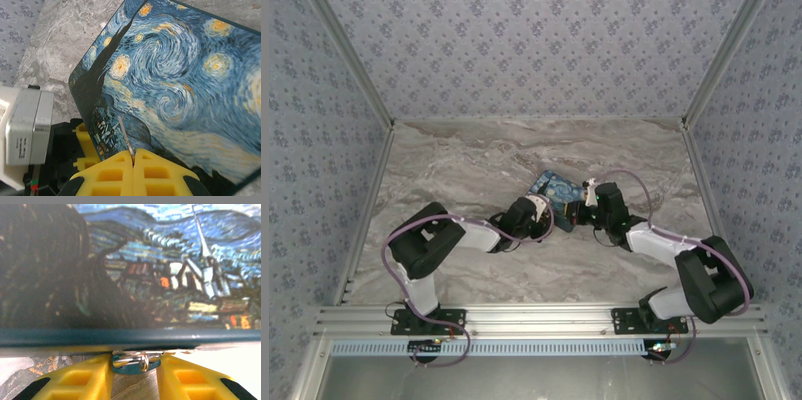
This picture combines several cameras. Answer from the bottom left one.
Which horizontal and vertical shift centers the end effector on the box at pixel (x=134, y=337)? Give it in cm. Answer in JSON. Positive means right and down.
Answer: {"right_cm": 0.0, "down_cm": -3.6}
